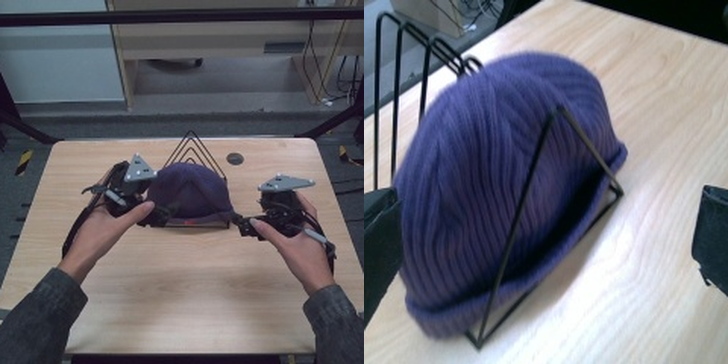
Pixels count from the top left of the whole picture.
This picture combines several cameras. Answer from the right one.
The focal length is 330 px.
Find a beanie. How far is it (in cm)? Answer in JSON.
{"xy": [493, 173], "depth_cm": 17.0}
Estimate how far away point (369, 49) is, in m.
1.62
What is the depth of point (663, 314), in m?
0.26
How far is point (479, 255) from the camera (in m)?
0.20
